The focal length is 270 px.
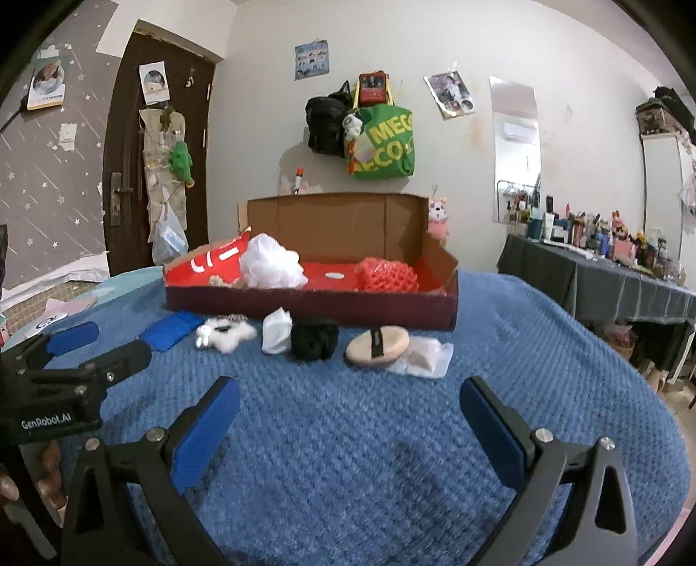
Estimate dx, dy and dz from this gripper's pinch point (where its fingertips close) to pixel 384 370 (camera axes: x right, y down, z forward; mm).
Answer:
(27, 18, 76)

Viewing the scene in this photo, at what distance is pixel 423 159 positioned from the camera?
1197 millimetres

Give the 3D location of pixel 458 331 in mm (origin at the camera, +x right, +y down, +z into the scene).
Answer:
(116, 30, 263)

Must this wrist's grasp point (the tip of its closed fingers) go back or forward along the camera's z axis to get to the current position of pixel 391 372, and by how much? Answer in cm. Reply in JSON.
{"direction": "forward", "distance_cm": 7.3}

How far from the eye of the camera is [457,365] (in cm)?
20.7

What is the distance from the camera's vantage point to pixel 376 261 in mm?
306

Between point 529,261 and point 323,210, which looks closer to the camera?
point 323,210

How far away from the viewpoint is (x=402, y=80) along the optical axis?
3.423 ft

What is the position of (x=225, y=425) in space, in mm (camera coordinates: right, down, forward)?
(-49, 49, 90)

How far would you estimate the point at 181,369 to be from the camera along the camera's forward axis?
19.4cm

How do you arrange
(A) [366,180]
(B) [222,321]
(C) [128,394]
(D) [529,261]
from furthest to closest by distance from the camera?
(A) [366,180]
(D) [529,261]
(B) [222,321]
(C) [128,394]

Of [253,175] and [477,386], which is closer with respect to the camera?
[477,386]

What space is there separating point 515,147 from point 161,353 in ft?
5.37

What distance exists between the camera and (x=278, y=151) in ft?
4.34

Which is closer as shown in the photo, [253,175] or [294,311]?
[294,311]

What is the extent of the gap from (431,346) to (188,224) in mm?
1652

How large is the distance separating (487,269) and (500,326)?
48.65 inches

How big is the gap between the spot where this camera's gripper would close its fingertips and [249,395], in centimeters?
8.9

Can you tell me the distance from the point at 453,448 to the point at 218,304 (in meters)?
0.27

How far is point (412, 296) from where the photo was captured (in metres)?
0.24

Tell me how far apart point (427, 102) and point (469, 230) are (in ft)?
2.42

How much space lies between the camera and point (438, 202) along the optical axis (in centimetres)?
122.1

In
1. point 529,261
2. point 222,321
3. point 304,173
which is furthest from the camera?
point 304,173

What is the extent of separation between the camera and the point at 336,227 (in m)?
0.49

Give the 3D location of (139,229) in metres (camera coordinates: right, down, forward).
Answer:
(-1.068, -0.373, 1.013)

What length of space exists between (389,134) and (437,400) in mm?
1221

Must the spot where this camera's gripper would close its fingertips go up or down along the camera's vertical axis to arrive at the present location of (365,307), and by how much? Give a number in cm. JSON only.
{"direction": "up", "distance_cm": 3.1}
